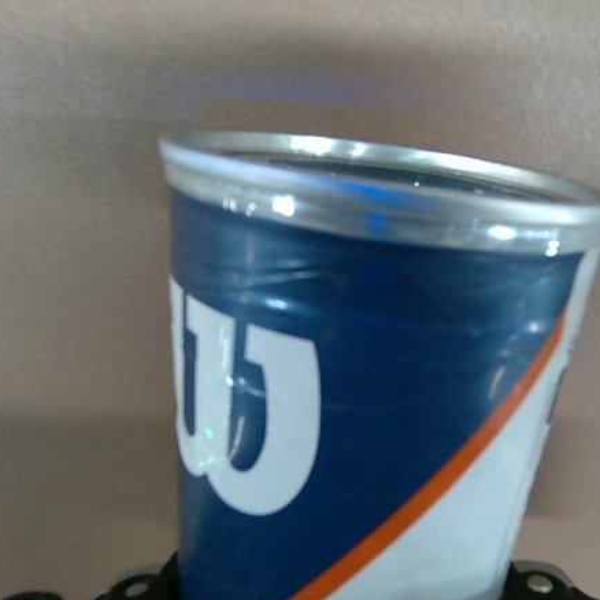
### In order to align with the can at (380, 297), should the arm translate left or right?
right

